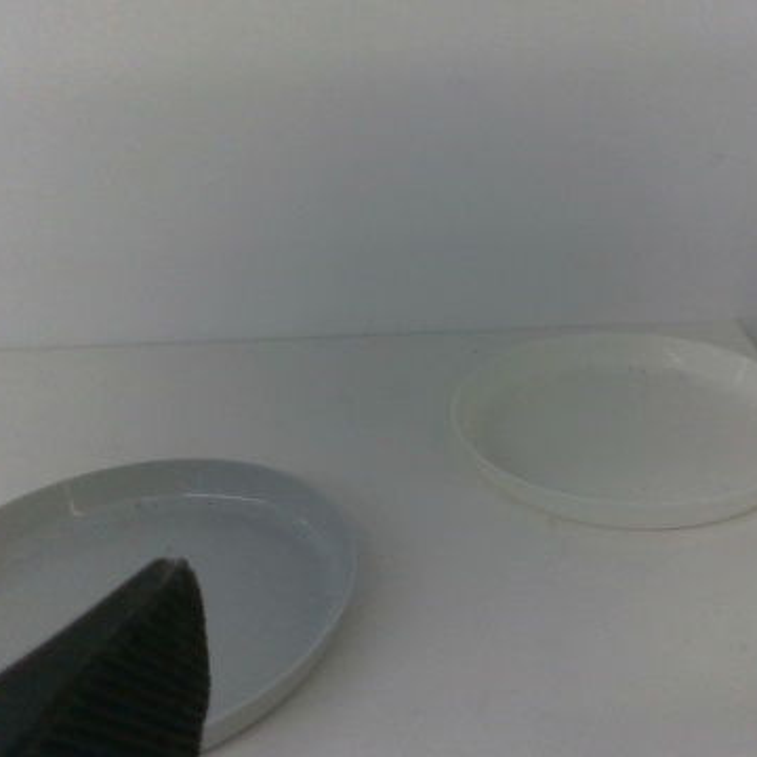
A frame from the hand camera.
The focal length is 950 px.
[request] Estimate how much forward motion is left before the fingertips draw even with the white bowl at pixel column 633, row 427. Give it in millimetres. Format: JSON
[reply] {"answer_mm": 394}
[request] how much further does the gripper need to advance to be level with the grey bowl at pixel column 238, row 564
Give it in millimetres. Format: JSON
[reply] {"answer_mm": 270}
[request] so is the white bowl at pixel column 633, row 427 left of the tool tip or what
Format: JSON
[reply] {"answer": false}
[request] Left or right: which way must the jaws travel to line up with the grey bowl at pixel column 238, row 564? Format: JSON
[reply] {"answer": "left"}
